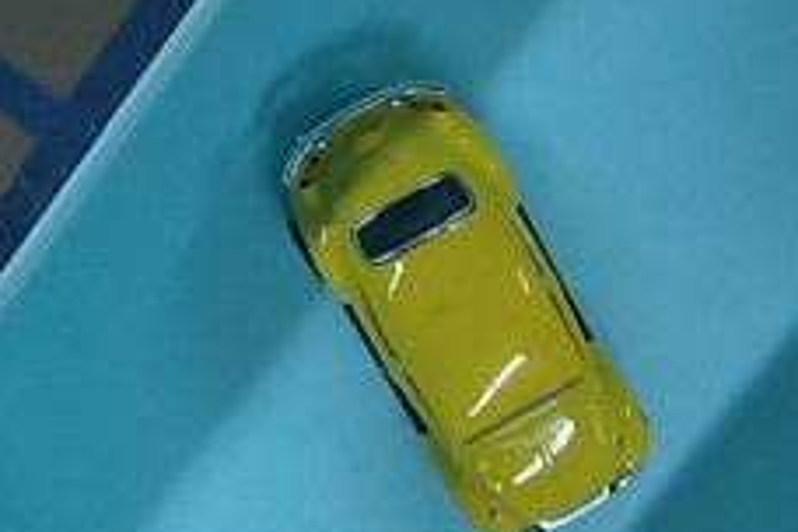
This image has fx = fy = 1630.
### How long is the yellow car at (411, 225) please?
About 0.107 meters

### What would you say the width of the yellow car at (411, 225) is?
About 0.044 meters

### Can you tell how far the yellow car at (411, 225) is from the camera?
About 0.355 meters

